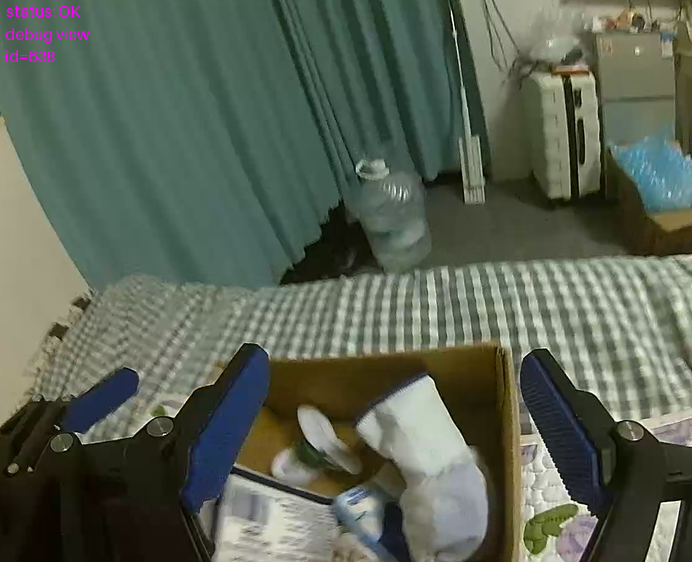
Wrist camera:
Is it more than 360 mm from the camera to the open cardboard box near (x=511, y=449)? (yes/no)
no
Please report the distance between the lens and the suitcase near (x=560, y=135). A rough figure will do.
~1325 mm
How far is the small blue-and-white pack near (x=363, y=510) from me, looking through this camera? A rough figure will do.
~238 mm
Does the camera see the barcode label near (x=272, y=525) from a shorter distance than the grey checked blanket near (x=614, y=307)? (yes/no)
yes
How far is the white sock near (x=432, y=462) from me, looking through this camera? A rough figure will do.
~203 mm
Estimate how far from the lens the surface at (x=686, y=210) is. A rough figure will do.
~940 mm
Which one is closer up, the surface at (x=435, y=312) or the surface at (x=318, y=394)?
the surface at (x=318, y=394)
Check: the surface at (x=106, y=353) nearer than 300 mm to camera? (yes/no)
no
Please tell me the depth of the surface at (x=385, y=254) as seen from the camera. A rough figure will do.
~1622 mm
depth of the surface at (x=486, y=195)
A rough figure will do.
~1892 mm
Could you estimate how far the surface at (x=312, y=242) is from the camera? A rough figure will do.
~1935 mm
